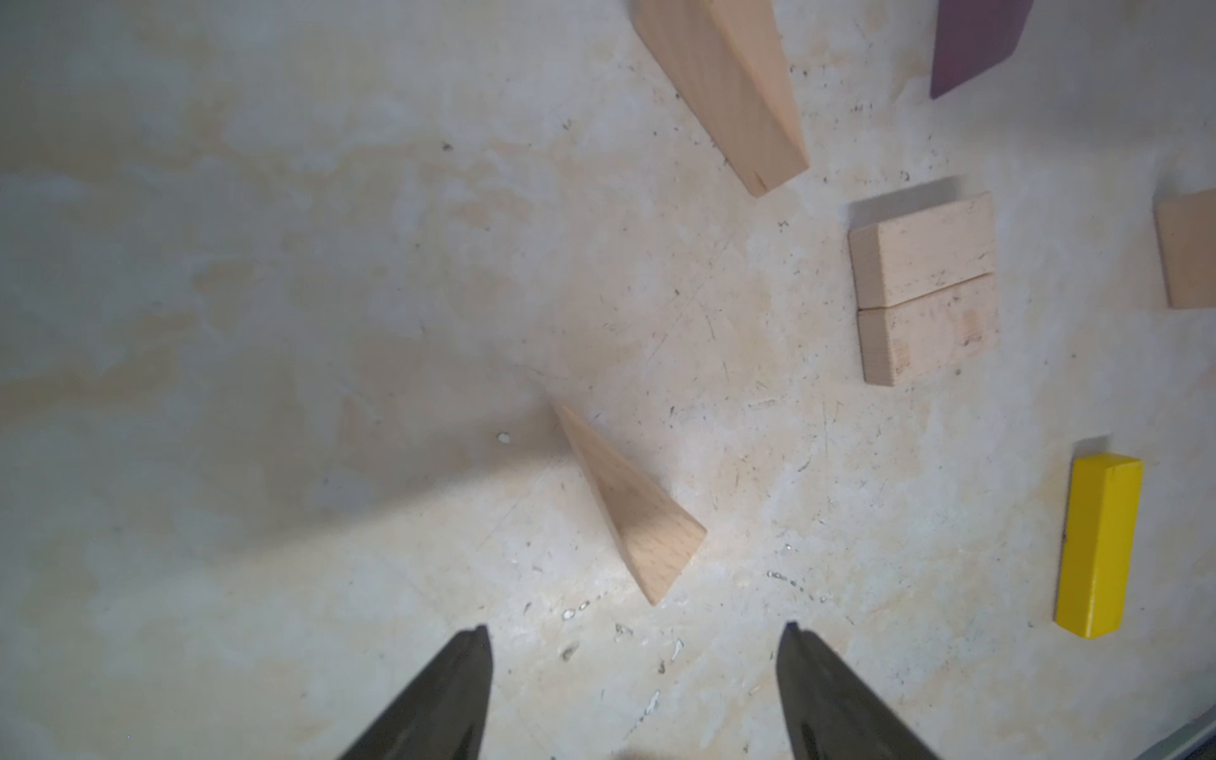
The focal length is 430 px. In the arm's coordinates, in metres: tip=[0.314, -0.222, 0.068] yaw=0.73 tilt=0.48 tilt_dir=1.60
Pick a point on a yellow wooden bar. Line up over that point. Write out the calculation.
Yellow wooden bar: pixel (1104, 494)
Spot straight below the gripper: (568, 538)
Error right in the picture ≈ 0.269 m
Error up in the picture ≈ -0.010 m (measured in the arm's xy plane; from this camera angle, the point appears above the landing spot)
Picture right, in the arm's axes = (cos(yaw), sin(yaw)) = (cos(0.73), sin(0.73)) = (0.745, 0.667)
Picture up, in the arm's axes = (-sin(yaw), cos(yaw)) = (-0.667, 0.745)
Move = error right · picture right + error up · picture up = 0.269 · (0.745, 0.667) + (-0.010) · (-0.667, 0.745) = (0.207, 0.172) m
Goal = tip + move = (0.314, -0.222) + (0.207, 0.172) = (0.521, -0.050) m
Distance to move = √(0.207² + 0.172²) = 0.269 m
Lined up already (within 0.02 m)? 0.269 ≥ 0.02, so no
